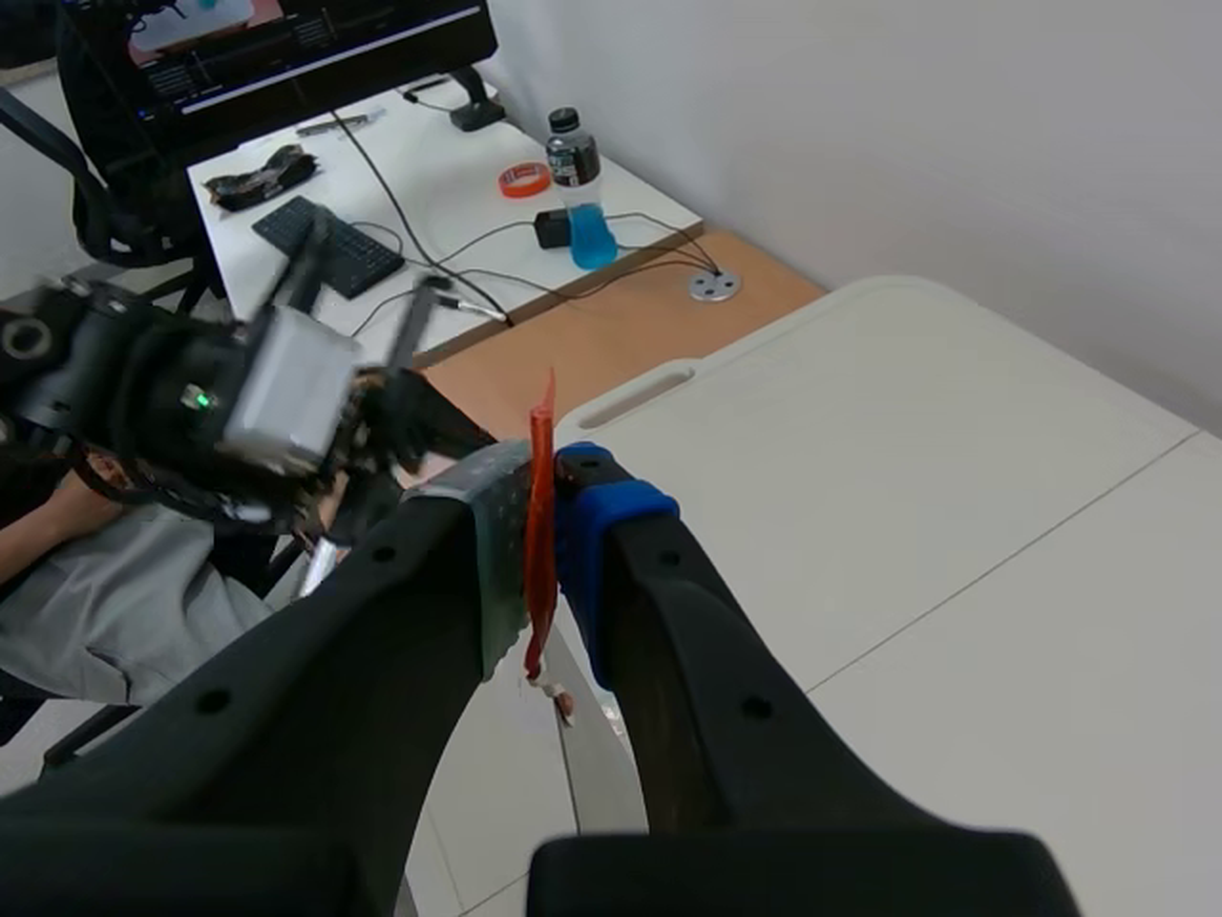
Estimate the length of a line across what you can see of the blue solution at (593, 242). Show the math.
Real size ≈ 9.1 cm
Endpoints: (592, 204), (595, 267)
Apparent size = √((595 − 592)² + (267 − 204)²) = 63 px
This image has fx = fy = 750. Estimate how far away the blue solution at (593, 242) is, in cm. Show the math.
Depth = focal length × real size / apparent size = 750 × 9.1 / 63 = 108.3 cm
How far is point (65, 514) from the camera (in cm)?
103.5
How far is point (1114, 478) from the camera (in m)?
0.464
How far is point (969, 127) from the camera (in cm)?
67.0
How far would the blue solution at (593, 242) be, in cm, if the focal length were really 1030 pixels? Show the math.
Depth = focal length × real size / apparent size = 1030 × 9.1 / 63 = 148.8 cm
